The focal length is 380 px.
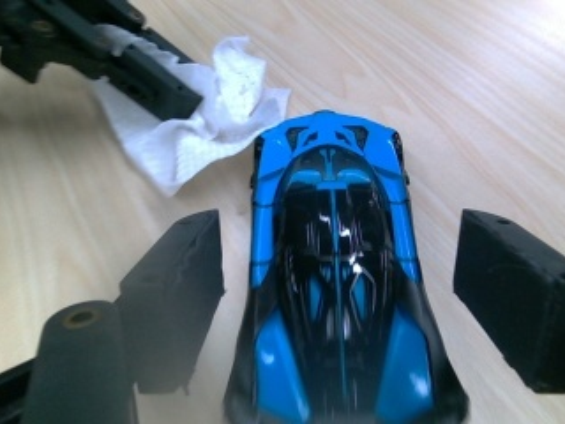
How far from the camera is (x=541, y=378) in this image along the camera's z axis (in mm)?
62

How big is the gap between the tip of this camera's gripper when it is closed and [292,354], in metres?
0.038

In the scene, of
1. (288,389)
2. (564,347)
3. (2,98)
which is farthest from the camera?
(2,98)

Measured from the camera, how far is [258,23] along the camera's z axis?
0.898 ft

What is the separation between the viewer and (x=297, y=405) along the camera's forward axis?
109mm

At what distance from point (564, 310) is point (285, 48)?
9.28 inches

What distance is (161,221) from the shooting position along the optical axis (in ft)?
0.603

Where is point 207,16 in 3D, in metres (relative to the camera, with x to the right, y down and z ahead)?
(-0.054, -0.143, 0.284)

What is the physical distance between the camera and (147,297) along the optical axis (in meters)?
0.061

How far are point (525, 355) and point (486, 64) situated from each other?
0.716 ft

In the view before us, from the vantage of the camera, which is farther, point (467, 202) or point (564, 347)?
point (467, 202)

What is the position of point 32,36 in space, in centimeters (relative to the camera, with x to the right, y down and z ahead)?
(-9.8, -6.9, 15.6)

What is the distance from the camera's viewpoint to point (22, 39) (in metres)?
0.159

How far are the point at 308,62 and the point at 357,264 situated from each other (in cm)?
16.1

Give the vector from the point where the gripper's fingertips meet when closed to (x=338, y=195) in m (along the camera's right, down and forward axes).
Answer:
(0.006, -0.015, 0.034)

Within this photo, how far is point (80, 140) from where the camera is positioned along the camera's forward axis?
0.722 ft

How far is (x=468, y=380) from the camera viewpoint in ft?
0.434

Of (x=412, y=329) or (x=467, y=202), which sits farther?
(x=467, y=202)

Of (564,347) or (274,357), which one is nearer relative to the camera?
(564,347)

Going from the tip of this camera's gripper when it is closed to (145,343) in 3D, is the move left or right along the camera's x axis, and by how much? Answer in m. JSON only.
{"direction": "left", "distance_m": 0.038}

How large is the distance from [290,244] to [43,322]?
10.8 cm

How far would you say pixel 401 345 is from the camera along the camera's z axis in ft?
0.379

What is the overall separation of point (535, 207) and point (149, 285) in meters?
0.176

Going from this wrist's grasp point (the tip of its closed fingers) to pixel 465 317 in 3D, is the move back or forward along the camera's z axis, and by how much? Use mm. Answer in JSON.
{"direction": "forward", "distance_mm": 34}

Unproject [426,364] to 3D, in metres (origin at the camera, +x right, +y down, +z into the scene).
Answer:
(0.043, 0.045, 0.111)

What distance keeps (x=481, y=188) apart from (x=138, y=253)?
16.2 cm

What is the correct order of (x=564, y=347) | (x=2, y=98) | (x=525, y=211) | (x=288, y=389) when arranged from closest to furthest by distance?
(x=564, y=347) < (x=288, y=389) < (x=525, y=211) < (x=2, y=98)
